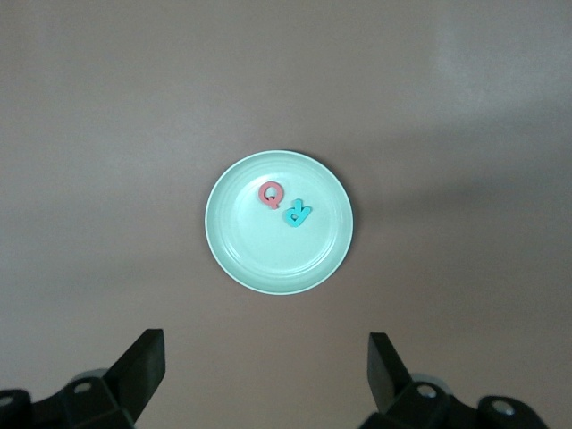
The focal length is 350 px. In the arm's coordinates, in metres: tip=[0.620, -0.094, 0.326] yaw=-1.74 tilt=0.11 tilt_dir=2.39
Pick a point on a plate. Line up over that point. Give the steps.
Plate: at (279, 219)
Where the gripper would land: (294, 222)
Gap right in the picture ≈ -0.022 m
Gap up in the picture ≈ 0.003 m
Picture right, in the arm's axes = (cos(yaw), sin(yaw)) = (cos(-1.74), sin(-1.74)) = (-0.168, -0.986)
Picture up, in the arm's axes = (-sin(yaw), cos(yaw)) = (0.986, -0.168)
Move = gap right × picture right + gap up × picture up = -0.022 × (-0.168, -0.986) + 0.003 × (0.986, -0.168) = (0.007, 0.021) m
New position = tip + move = (0.620, -0.094) + (0.007, 0.021) = (0.627, -0.073) m
Length of the move = √(0.007² + 0.021²) = 0.022 m
Lined up before the move (within 0.02 m)? 0.022 ≥ 0.02, so no
